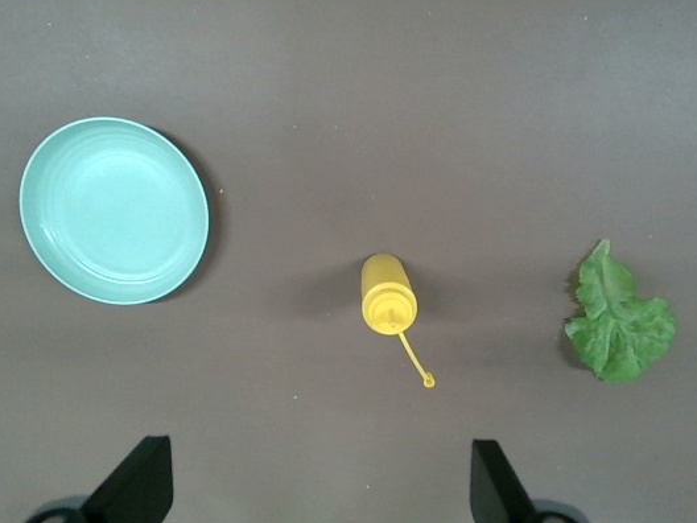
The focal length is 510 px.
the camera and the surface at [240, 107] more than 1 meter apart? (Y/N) N
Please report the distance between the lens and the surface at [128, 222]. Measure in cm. Roughly 56.3 centimeters
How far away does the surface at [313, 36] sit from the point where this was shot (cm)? Roughly 52.1 centimeters
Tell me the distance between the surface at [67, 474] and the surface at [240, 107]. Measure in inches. Roughly 19.8 inches
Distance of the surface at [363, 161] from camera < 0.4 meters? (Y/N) N
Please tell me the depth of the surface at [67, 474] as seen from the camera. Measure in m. Roughly 0.642 meters
